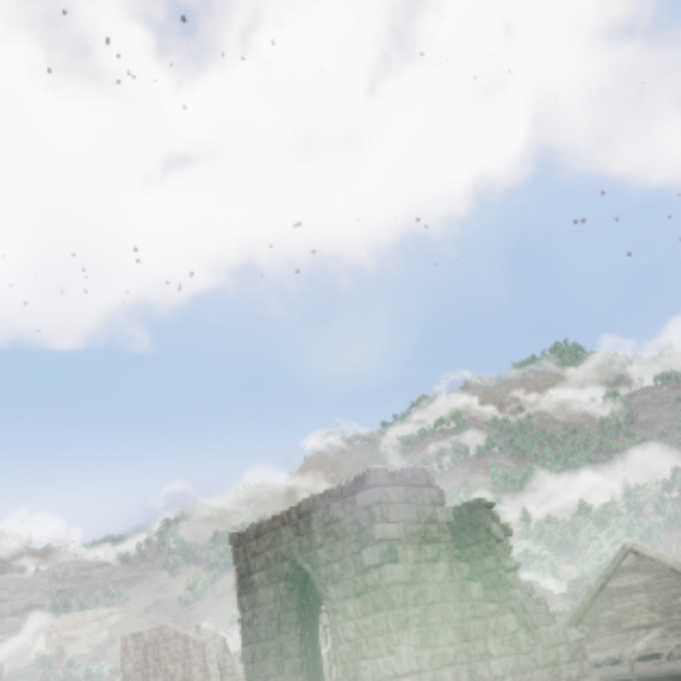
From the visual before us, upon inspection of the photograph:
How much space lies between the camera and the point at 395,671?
41.0 ft

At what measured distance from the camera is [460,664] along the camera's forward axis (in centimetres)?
1315

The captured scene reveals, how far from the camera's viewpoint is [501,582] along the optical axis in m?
17.6

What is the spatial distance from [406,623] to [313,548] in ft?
10.2

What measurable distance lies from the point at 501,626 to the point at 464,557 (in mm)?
4419

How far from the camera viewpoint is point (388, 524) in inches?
537

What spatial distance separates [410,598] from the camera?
1317 centimetres

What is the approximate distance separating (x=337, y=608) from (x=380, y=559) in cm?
184

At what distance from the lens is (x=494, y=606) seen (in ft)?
47.5

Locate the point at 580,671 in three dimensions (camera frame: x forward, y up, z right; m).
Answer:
(15.22, -8.03, 5.70)

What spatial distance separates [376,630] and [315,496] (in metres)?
3.40

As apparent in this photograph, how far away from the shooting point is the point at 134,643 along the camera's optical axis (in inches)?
1900

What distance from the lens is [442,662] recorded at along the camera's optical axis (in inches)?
509

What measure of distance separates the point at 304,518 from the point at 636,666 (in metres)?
13.3

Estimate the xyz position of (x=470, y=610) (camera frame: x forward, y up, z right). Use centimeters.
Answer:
(1398, -597, 280)

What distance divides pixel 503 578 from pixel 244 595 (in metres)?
6.80

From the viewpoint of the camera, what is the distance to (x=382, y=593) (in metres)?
13.2

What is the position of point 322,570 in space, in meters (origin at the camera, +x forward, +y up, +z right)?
(14.79, -5.31, -0.38)
